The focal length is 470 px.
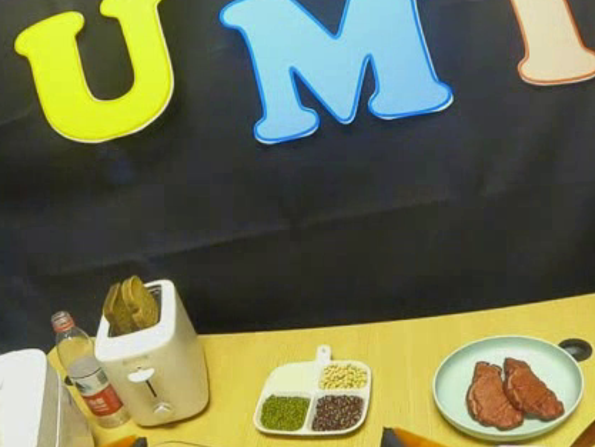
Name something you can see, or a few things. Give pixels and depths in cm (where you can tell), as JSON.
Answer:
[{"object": "white toaster", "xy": [153, 363], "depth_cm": 55.8}, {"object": "bottle", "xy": [84, 386], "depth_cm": 56.9}, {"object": "wooden spoon", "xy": [584, 439]}]

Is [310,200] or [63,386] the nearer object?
[63,386]

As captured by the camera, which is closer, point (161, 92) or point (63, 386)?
point (63, 386)

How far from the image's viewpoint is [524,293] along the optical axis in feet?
2.595

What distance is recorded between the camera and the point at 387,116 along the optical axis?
0.735m

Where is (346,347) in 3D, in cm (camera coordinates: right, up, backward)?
(8.0, -22.4, -71.0)

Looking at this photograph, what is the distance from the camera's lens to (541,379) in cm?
51.2

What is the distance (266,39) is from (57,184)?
19.90 inches

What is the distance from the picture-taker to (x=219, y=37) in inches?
28.30

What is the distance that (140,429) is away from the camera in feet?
1.946

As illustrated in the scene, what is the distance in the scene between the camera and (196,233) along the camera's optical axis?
83.3cm

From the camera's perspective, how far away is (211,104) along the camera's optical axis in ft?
2.483

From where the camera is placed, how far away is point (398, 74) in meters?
0.712

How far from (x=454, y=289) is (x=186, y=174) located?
0.541 meters

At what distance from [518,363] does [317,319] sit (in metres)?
0.412

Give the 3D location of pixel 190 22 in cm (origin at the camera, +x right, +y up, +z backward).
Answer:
(-17.6, 39.9, -71.3)

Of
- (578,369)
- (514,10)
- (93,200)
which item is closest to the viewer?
(578,369)

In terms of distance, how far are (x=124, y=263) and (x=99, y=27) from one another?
1.716ft
